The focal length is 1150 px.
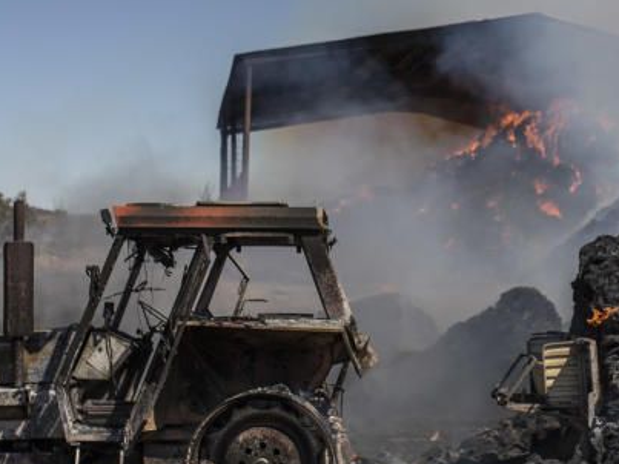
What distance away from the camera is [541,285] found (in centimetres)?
2907

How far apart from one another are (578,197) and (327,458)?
70.3 ft

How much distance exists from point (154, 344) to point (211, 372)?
0.57 metres

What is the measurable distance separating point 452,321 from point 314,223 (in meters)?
18.2

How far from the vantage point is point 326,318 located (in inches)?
398

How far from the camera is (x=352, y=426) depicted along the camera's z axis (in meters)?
17.6

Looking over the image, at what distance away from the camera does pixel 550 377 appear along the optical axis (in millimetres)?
12717

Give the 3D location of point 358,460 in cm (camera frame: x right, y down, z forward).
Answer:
(59, 263, 1365)

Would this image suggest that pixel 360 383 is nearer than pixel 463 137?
Yes

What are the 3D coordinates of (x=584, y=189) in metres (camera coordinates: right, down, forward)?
(7.26, -1.08, 29.87)

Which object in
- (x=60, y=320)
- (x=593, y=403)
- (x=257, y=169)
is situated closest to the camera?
(x=593, y=403)

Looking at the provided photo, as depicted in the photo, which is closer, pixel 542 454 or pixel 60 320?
pixel 542 454

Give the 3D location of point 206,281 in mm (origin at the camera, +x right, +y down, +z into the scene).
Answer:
(-885, 429, 10395)

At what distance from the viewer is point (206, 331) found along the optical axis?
33.8ft

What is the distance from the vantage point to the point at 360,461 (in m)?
13.6

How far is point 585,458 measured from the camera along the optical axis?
38.2 ft

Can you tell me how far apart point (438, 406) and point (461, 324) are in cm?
259

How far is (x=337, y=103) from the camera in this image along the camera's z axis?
99.4ft

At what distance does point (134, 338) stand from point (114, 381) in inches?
16.1

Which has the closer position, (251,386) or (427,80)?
(251,386)

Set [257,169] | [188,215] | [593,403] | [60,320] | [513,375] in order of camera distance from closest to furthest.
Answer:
[188,215] < [593,403] < [513,375] < [60,320] < [257,169]

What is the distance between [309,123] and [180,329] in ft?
70.8

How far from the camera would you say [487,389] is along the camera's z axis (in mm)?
19106
